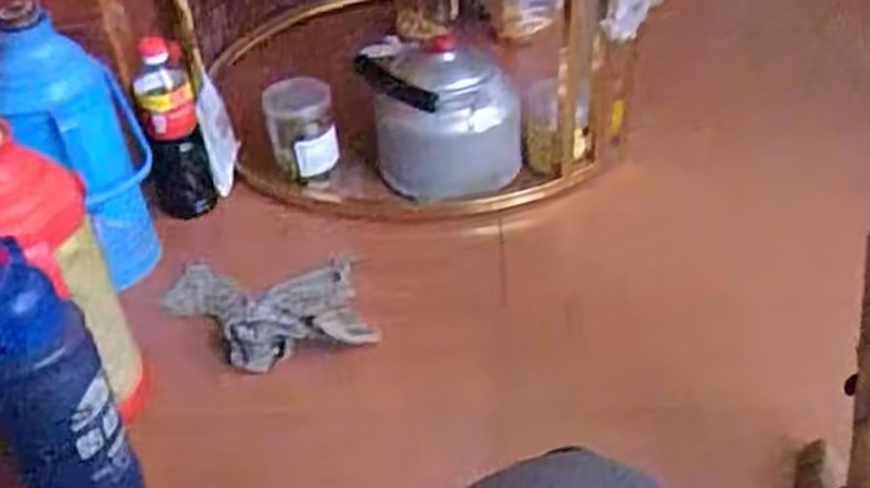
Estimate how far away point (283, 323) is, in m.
1.147
